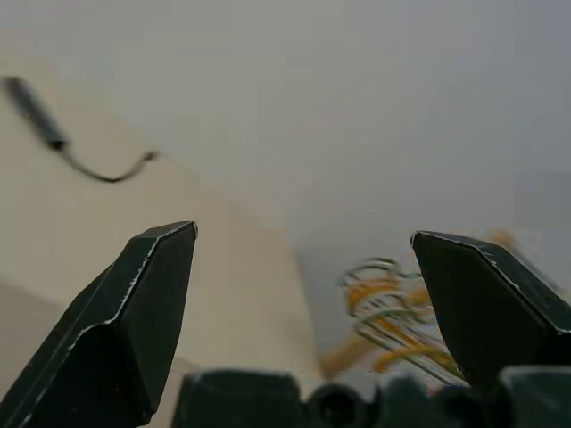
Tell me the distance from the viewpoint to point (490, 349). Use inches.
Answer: about 2.7 inches
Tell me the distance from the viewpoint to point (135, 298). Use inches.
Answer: about 2.5 inches
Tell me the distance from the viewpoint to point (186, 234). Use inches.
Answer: about 3.7 inches
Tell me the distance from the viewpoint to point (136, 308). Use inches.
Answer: about 2.4 inches
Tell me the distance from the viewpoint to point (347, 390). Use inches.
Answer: about 2.4 inches
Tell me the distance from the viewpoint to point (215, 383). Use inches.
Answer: about 2.0 inches
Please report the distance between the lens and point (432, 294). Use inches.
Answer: about 3.7 inches
